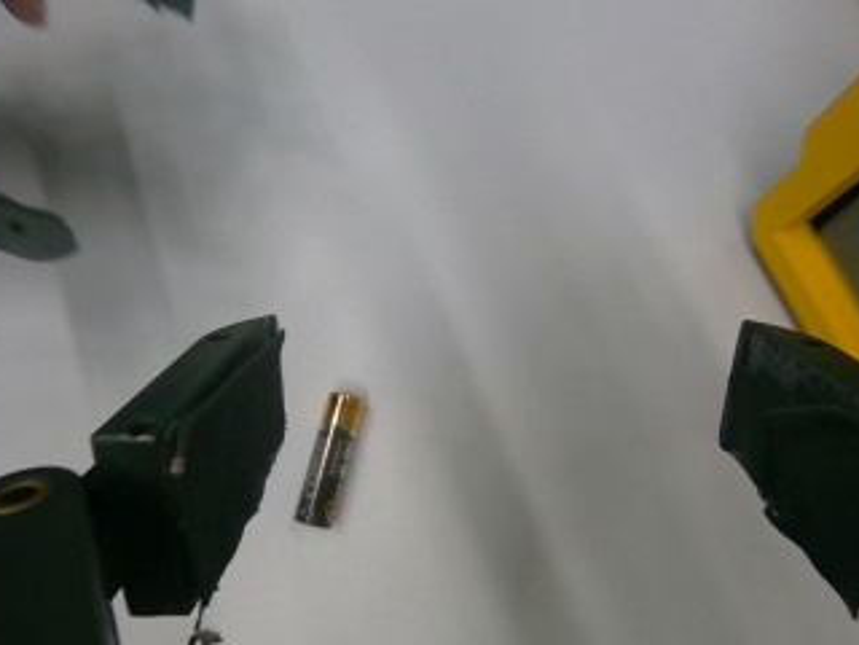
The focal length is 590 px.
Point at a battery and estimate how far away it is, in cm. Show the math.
Location: (318, 511)
Endpoints: (312, 526), (348, 393)
Span in the image = √((348 - 312)² + (526 - 393)²) = 138 px
Physical span ≈ 4.9 cm
Depth = focal length · physical span / span in the image = 590 · 4.9 / 138 = 20.9 cm
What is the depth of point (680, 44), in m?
0.305
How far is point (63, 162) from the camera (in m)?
0.263
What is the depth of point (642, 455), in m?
0.235
